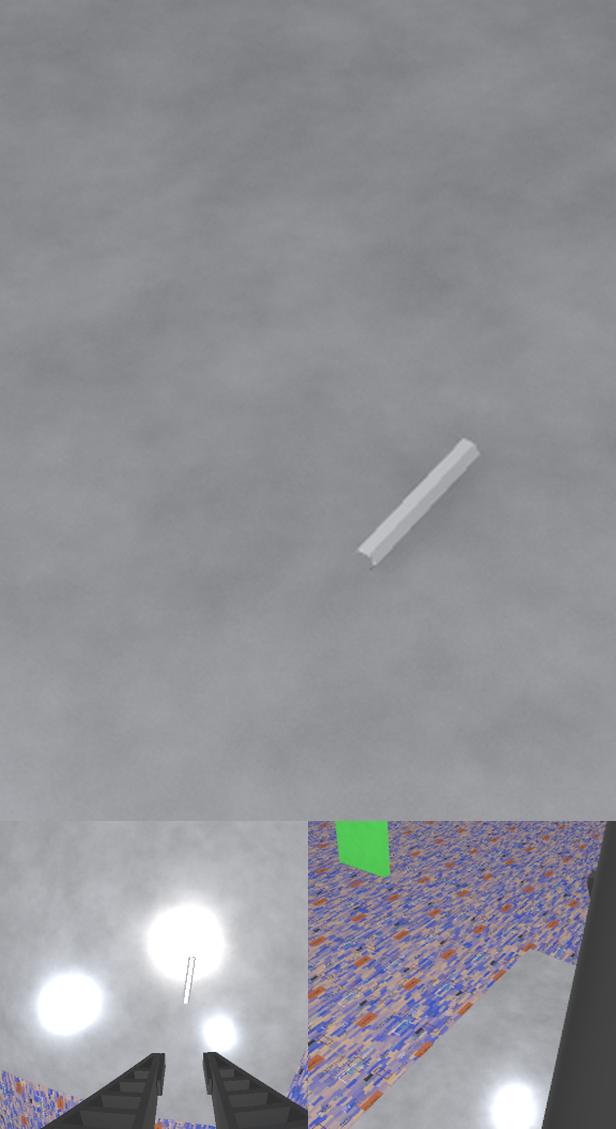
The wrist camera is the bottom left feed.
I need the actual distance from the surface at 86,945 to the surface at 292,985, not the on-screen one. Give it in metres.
0.306m
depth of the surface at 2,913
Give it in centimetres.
36.9cm
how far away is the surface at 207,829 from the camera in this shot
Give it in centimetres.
31.1cm
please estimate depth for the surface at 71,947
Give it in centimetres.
36.4cm
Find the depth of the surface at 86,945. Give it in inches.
14.2in
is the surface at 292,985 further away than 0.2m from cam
yes
